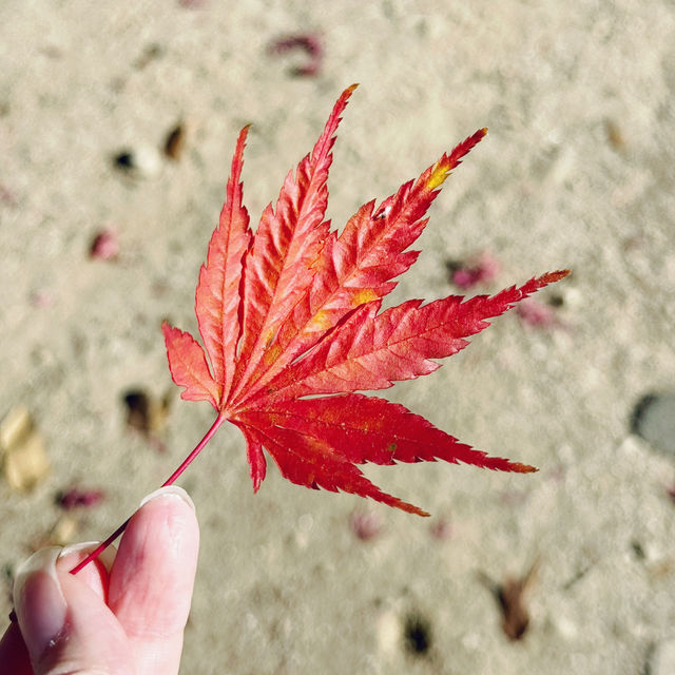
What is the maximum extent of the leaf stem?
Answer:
Roughly 3.4 cm.
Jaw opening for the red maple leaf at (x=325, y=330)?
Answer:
Roughly 6.3 cm.
